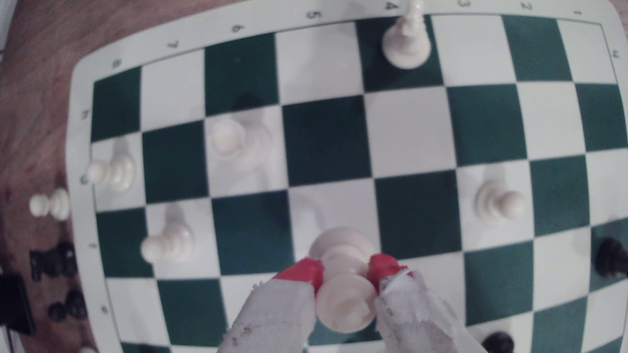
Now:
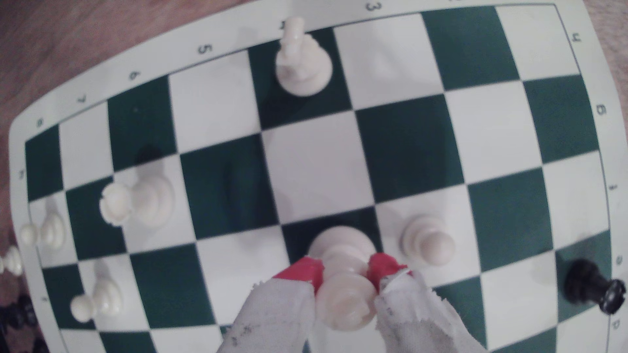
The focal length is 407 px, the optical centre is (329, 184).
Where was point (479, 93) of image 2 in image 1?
[541, 87]
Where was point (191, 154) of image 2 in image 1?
[293, 106]
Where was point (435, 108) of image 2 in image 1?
[508, 94]
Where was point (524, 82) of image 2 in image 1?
[576, 84]
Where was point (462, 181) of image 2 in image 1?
[525, 157]
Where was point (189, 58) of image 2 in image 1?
[298, 21]
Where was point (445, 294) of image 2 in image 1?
[505, 253]
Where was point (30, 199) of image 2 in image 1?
[94, 140]
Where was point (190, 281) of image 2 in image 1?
[277, 226]
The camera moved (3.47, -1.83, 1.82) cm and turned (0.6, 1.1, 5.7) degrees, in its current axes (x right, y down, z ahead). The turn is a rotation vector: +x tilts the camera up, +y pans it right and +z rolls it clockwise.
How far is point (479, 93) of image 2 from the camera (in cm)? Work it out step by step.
In image 1: (541, 87)
Lens distortion: too large to triangulate
Depth by eye ≈ 15.3 cm
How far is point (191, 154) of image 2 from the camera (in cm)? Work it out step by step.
In image 1: (293, 106)
Lens distortion: too large to triangulate
Depth by eye ≈ 16.0 cm
